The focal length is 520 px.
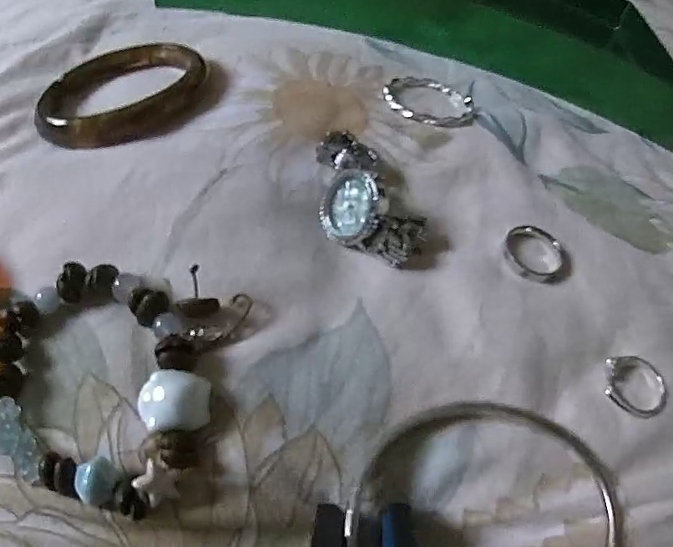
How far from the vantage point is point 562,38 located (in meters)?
0.215

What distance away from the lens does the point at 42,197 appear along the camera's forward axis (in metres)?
0.157

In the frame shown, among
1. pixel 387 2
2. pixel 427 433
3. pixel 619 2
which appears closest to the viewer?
pixel 427 433

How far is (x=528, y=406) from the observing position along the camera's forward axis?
12.1 cm

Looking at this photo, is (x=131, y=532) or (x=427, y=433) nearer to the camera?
(x=131, y=532)

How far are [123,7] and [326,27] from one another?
0.127m

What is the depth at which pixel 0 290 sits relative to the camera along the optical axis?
0.438 ft

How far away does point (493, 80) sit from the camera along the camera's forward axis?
238 millimetres

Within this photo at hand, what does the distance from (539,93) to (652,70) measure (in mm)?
120

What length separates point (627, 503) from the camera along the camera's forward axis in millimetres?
104

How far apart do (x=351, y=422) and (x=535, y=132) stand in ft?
0.526

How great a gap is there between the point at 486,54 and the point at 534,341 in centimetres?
16.7

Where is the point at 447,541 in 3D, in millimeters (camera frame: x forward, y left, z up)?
(97, -24, -56)

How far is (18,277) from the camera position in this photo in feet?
0.447

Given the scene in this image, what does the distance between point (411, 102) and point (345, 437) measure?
0.493 feet

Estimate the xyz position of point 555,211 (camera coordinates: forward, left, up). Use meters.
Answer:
(0.173, -0.078, 0.025)

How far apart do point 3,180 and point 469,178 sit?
172 millimetres

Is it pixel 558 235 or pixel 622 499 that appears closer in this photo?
pixel 622 499

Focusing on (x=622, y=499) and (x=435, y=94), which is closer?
(x=622, y=499)

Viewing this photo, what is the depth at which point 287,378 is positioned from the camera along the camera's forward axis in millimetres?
120

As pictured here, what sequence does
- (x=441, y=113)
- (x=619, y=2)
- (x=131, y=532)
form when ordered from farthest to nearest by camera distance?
1. (x=619, y=2)
2. (x=441, y=113)
3. (x=131, y=532)

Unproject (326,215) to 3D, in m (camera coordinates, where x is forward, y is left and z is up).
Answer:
(0.158, 0.003, 0.018)

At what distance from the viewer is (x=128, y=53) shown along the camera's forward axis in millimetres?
215
